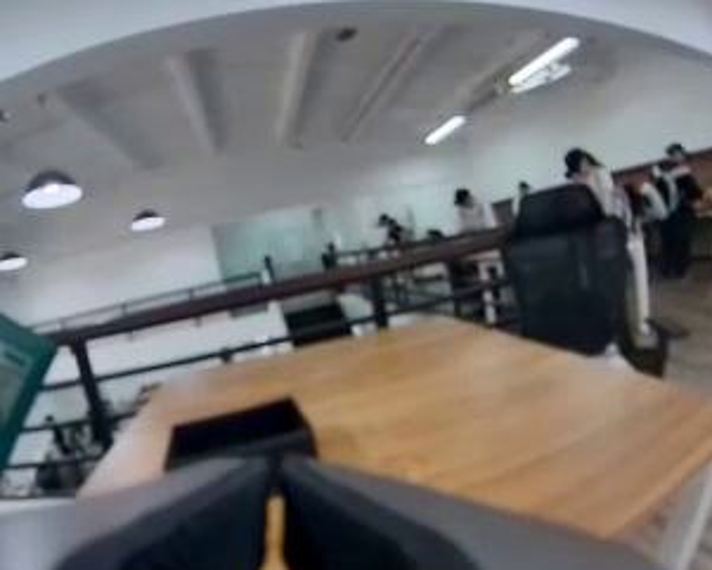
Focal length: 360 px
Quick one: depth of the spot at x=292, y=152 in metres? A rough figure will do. 6.1 m
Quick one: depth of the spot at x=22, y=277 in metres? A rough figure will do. 4.7 m
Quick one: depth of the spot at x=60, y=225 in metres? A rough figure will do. 4.9 m
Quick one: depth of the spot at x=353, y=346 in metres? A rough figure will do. 1.1 m
